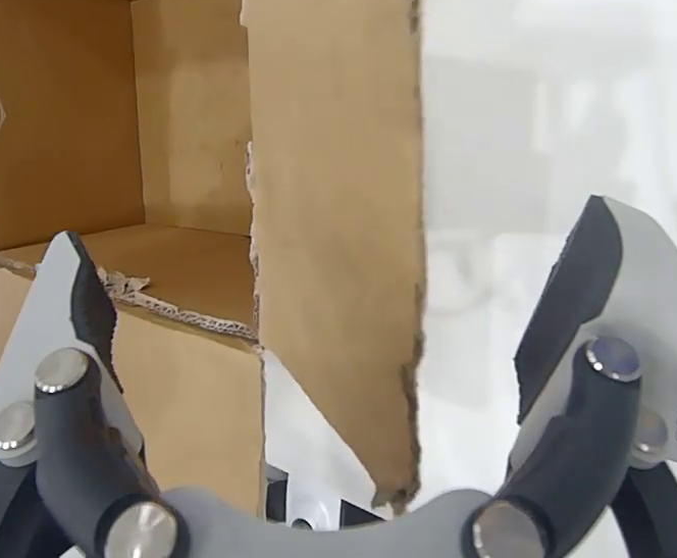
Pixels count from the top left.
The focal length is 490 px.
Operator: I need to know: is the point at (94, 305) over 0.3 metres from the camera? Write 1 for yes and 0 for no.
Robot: 0
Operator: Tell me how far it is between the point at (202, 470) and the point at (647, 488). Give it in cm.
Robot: 21.1 centimetres
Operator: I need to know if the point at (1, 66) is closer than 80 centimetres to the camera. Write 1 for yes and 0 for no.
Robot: 1
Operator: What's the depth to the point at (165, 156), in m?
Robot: 0.467 metres
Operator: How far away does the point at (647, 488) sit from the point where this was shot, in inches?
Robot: 3.2 inches
